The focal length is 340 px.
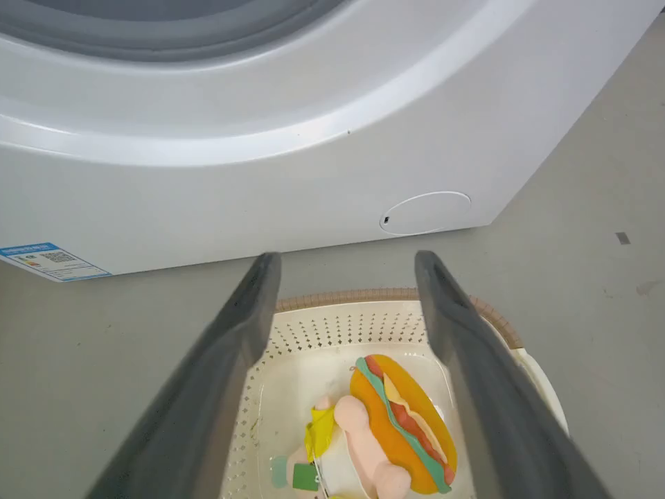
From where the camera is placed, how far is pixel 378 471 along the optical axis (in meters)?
0.314

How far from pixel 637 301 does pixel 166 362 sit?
25.50 inches

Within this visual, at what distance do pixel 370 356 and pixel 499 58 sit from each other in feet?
1.002

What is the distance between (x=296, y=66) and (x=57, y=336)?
49.5 cm

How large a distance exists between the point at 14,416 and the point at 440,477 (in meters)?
0.522

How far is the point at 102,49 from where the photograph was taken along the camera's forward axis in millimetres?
209

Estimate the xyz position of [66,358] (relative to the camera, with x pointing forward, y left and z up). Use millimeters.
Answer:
(466, 355, -146)

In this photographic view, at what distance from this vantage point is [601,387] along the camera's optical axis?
399 millimetres

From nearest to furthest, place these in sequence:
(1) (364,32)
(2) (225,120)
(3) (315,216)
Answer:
(1) (364,32)
(2) (225,120)
(3) (315,216)

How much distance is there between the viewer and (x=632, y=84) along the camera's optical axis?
2.011ft

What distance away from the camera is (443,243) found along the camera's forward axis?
1.628ft

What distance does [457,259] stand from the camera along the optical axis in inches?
19.13

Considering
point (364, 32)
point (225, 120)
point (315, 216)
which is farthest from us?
point (315, 216)

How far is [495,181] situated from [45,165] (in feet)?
1.347

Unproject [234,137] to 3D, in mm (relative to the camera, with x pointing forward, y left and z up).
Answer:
(284, 81, 92)

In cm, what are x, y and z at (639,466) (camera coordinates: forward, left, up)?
(35.9, -35.5, -25.4)

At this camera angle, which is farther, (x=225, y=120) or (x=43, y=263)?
(x=43, y=263)

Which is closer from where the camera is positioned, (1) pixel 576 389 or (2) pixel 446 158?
(2) pixel 446 158

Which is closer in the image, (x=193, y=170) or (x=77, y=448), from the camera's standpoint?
(x=193, y=170)

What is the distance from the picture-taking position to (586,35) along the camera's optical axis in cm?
20.2

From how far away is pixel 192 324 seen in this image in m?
0.471

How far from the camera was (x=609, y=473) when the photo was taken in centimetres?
36.0

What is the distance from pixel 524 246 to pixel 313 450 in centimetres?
39.7
